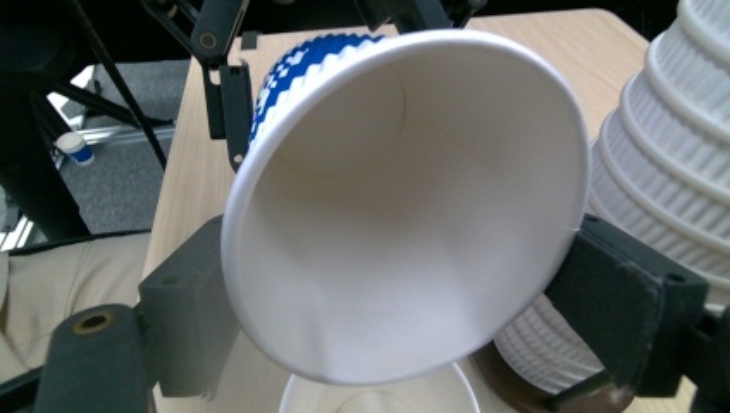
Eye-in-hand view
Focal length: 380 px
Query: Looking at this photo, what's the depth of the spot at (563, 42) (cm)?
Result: 49.3 centimetres
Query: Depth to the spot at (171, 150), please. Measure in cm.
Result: 37.4 centimetres
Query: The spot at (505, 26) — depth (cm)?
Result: 51.9 centimetres
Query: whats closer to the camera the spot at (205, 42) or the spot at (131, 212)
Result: the spot at (205, 42)
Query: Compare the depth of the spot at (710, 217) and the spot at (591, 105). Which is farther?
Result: the spot at (591, 105)
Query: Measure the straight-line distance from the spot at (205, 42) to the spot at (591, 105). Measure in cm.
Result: 42.3 centimetres
